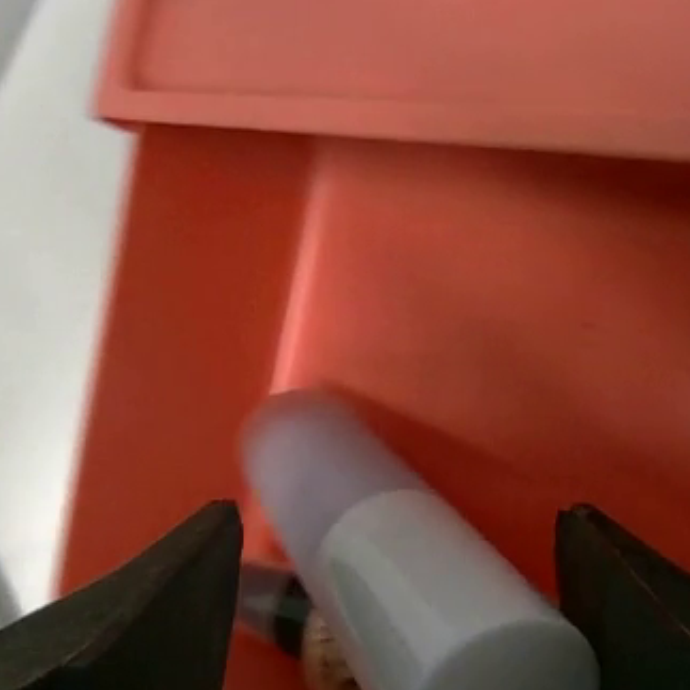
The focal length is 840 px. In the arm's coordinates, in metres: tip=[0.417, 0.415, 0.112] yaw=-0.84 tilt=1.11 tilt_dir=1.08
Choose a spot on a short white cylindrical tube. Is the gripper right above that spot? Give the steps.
Short white cylindrical tube: pixel (419, 622)
Spot straight below the gripper: (397, 519)
Gap right in the image ≈ 0.026 m
Gap up in the image ≈ -0.013 m
Image right, in the arm's axes = (cos(yaw), sin(yaw)) = (cos(-0.84), sin(-0.84)) = (0.667, -0.745)
Image up, in the arm's axes = (-sin(yaw), cos(yaw)) = (0.745, 0.667)
Move = gap right × image right + gap up × image up = 0.026 × (0.667, -0.745) + (-0.013) × (0.745, 0.667) = (0.008, -0.028) m
New position = tip + move = (0.417, 0.415) + (0.008, -0.028) = (0.425, 0.387) m
Length of the move = √(0.008² + (-0.028)²) = 0.029 m
Lined up (within 0.02 m)? 0.029 ≥ 0.02, so no
